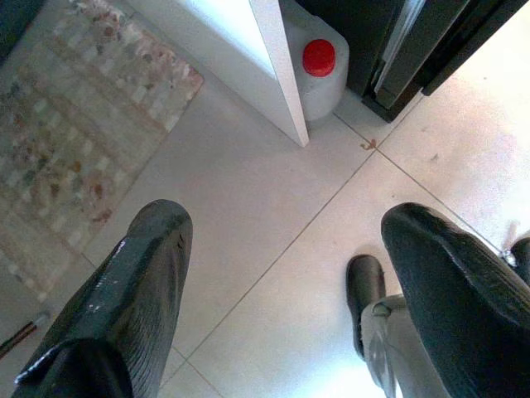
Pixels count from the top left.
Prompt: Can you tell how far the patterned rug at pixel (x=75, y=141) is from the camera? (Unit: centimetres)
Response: about 76.1 cm

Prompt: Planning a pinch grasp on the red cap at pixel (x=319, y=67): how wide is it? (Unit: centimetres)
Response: about 4.2 cm

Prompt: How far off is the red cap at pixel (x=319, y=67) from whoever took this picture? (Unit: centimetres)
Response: about 42.4 cm

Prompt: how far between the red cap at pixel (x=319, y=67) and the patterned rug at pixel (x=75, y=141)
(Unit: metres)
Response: about 0.604 m

